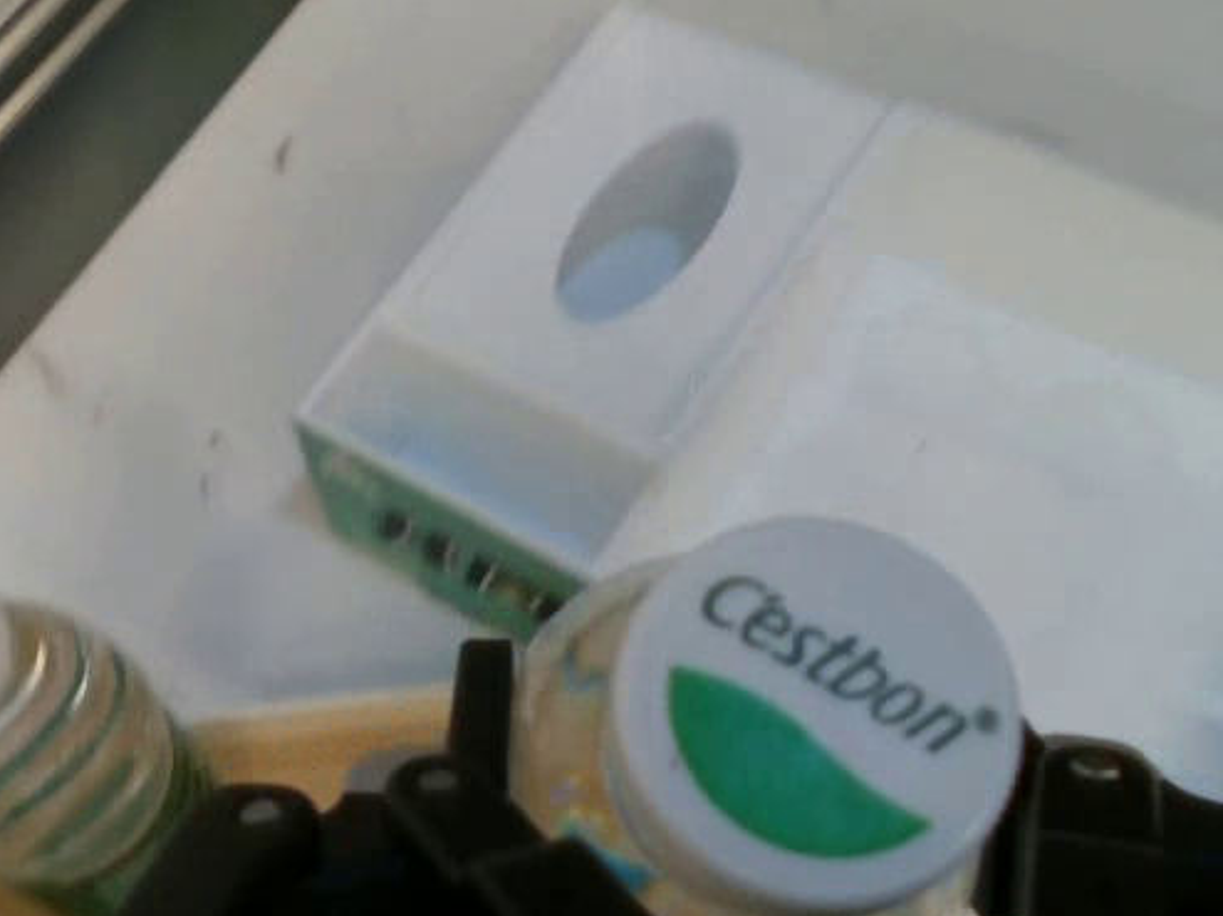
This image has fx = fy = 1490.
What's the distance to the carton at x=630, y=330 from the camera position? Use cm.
45.5 cm
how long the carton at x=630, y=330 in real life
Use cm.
20.9 cm
